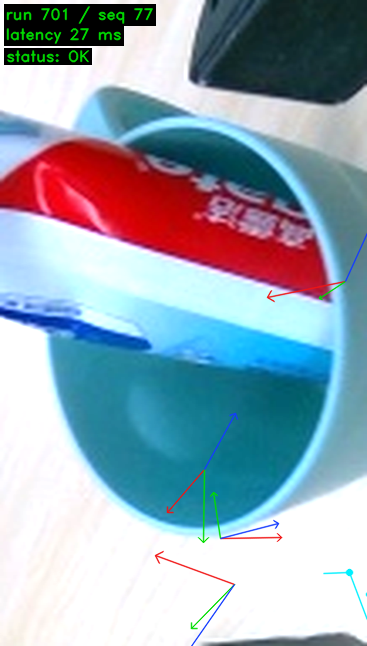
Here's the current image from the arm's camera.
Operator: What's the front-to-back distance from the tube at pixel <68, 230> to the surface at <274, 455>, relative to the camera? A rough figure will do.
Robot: approximately 49mm
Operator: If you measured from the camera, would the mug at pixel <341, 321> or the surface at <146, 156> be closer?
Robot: the mug at pixel <341, 321>
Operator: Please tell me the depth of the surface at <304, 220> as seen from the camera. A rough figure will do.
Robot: approximately 166mm
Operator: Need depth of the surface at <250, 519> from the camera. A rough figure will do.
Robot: approximately 139mm
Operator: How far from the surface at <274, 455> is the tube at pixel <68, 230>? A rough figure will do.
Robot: approximately 88mm
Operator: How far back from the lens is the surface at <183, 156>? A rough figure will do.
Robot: approximately 170mm
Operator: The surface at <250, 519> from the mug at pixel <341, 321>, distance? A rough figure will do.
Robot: approximately 43mm
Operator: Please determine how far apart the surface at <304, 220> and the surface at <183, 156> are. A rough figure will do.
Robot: approximately 30mm
